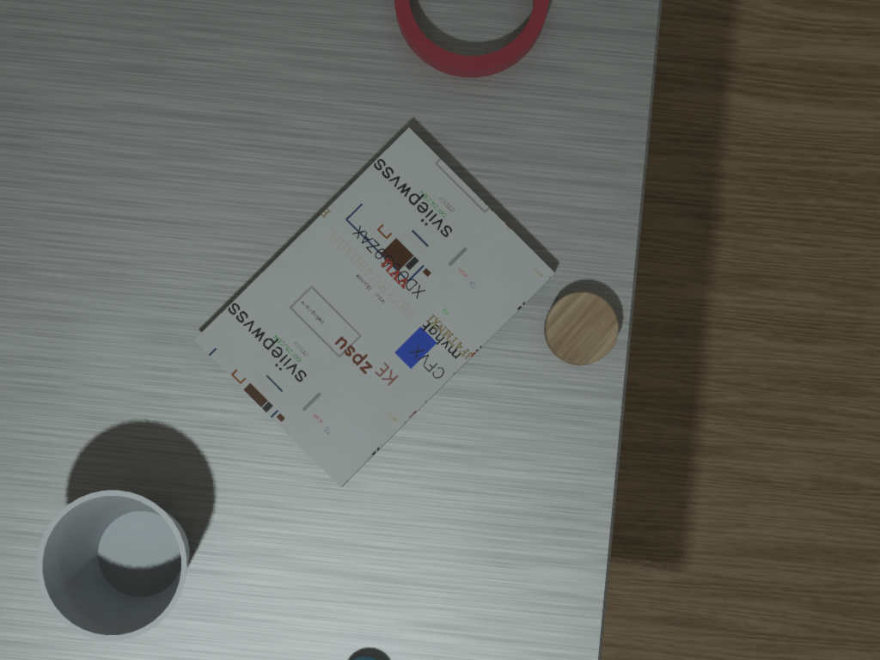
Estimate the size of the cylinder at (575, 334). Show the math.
Actual size ≈ 4.4 cm
Opposite edges: (555, 355), (607, 302)
Size in the image = sqrt((607 - 555)^2 + (355 - 302)^2) = 74 px
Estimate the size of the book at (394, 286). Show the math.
Actual size ≈ 18.1 cm
Opposite edges: (267, 413), (481, 200)
Size in the image = sqrt((481 - 267)^2 + (413 - 200)^2) = 302 px
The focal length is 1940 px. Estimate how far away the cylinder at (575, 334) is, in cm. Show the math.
Distance from the camera = focal length * actual size / size in the image = 1940 * 4.4 / 74 = 115.4 cm
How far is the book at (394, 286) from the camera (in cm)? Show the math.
Distance from the camera = focal length * actual size / size in the image = 1940 * 18.1 / 302 = 116.3 cm
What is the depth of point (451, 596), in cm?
116.7
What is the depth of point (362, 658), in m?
1.154
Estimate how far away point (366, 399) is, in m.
1.155
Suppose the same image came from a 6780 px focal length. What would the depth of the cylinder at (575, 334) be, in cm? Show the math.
Distance from the camera = focal length * actual size / size in the image = 6780 * 4.4 / 74 = 403.1 cm
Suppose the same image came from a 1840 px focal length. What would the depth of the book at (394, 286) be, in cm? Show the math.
Distance from the camera = focal length * actual size / size in the image = 1840 * 18.1 / 302 = 110.3 cm
